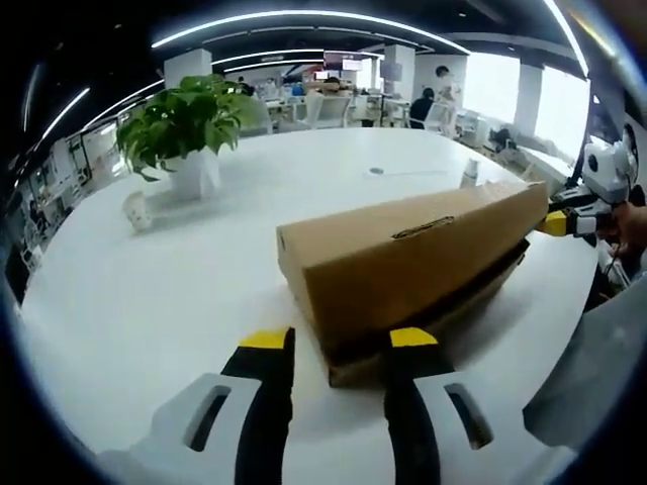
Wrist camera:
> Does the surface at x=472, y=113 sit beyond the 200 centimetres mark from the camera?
yes
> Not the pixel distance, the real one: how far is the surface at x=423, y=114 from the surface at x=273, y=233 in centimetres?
I'd say 327.8 centimetres.
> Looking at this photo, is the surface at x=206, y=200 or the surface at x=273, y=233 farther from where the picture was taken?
It's the surface at x=206, y=200.
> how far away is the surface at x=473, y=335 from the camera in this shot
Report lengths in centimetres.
19.9 centimetres from the camera.
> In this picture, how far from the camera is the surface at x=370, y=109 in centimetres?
Looks like 435.5 centimetres.
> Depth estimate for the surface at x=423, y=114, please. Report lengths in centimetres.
The camera is 266.8 centimetres from the surface at x=423, y=114.
